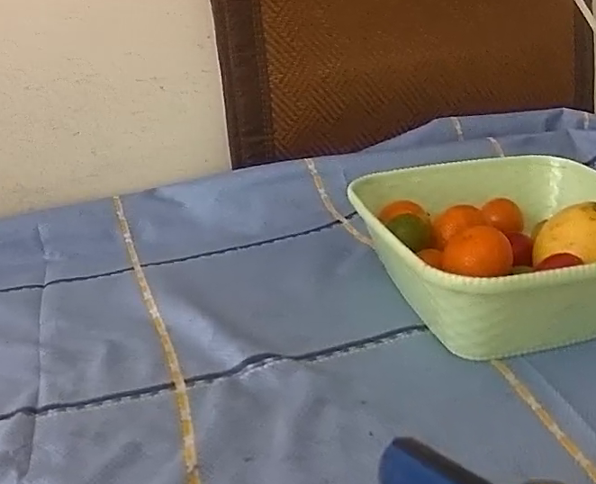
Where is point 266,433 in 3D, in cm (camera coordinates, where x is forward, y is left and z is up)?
(28.5, 1.2, -8.3)

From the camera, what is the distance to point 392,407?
0.297 meters

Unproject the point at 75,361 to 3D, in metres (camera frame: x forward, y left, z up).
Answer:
(0.346, 0.120, -0.065)

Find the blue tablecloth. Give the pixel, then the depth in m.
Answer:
(73,356), 0.349 m

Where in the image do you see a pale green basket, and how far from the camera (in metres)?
[559, 316], 0.312 metres

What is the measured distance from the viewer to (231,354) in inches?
13.46

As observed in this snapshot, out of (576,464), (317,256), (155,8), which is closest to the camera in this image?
(576,464)

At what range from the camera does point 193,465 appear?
0.266 m

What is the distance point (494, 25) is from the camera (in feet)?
1.881

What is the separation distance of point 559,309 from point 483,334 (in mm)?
40

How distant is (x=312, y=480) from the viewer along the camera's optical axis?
0.842 ft

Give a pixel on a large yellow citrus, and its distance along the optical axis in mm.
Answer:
(586, 232), 332 mm

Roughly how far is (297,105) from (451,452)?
346 mm

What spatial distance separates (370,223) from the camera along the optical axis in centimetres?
36.4

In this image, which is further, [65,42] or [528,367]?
[65,42]

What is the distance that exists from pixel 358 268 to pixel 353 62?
19.9 centimetres

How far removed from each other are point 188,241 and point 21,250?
133 mm

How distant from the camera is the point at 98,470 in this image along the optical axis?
0.867ft

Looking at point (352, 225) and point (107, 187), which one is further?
point (107, 187)

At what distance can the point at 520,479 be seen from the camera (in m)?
0.250
